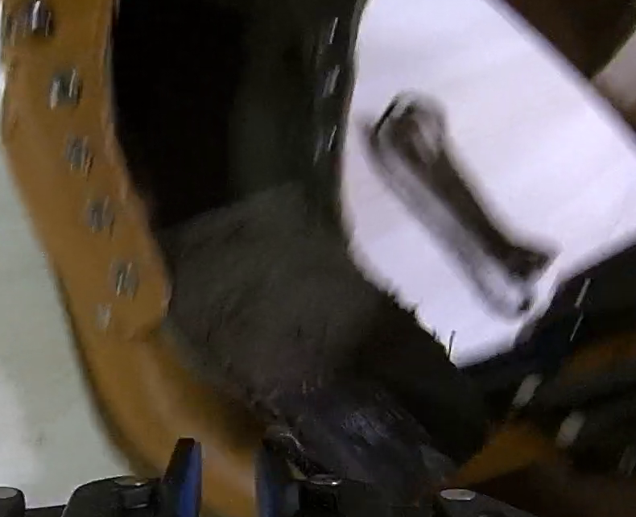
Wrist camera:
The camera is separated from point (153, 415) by 8.1 inches.
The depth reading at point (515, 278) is 14.4 inches.
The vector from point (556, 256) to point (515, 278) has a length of 1.9 inches.
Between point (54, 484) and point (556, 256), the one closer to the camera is point (54, 484).
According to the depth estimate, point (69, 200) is 7.2 inches from the camera.
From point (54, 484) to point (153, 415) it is 2.5 inches.
